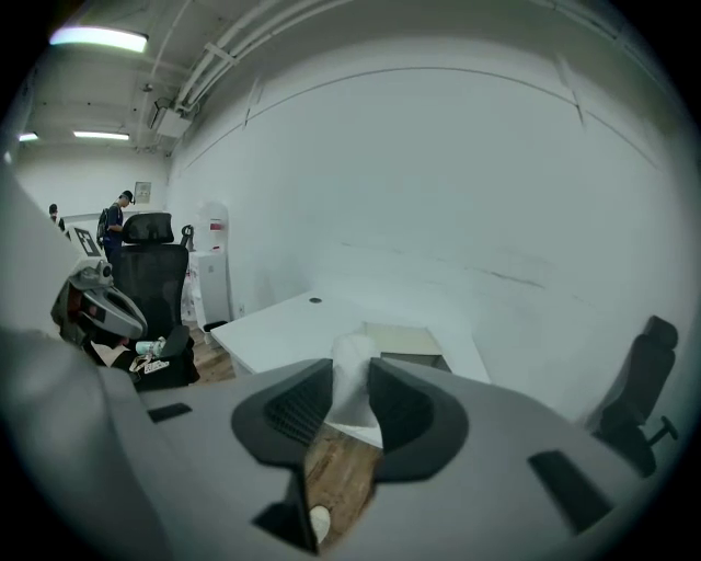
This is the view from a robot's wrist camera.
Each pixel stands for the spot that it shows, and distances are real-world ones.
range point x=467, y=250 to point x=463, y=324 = 337 mm
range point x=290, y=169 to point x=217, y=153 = 1329 mm
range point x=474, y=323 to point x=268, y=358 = 824 mm
